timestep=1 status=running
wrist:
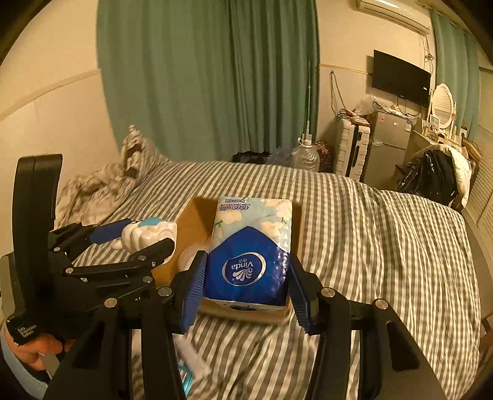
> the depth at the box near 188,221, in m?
0.364 m
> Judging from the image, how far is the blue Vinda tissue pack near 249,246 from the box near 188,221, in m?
0.282 m
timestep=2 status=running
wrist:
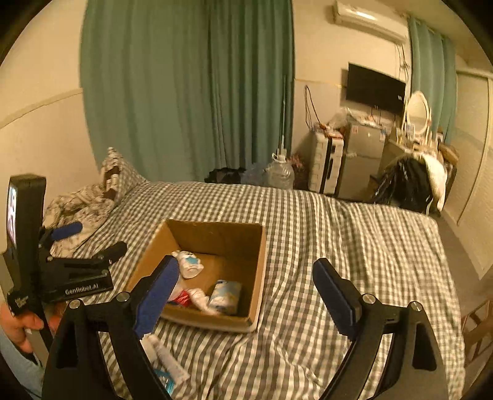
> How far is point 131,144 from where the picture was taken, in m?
0.941 m
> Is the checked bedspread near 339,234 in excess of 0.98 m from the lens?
nope
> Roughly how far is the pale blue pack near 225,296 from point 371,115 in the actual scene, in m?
2.232 m
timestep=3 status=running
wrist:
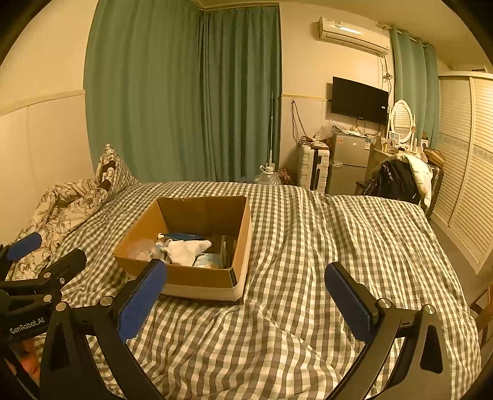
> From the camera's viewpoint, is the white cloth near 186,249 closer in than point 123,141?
yep
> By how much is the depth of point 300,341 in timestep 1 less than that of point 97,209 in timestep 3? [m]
0.261 m
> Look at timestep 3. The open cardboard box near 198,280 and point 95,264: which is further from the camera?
point 95,264
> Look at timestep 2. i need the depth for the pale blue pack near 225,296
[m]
0.324 m
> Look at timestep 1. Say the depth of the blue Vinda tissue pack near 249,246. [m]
0.107 m
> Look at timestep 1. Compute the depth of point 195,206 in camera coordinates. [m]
0.383 m
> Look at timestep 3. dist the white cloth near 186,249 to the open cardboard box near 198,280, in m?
0.082 m
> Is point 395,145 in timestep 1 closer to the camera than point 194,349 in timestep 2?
nope
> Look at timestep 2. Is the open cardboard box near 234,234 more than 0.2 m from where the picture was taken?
yep
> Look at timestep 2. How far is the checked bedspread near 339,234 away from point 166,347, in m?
0.499 m
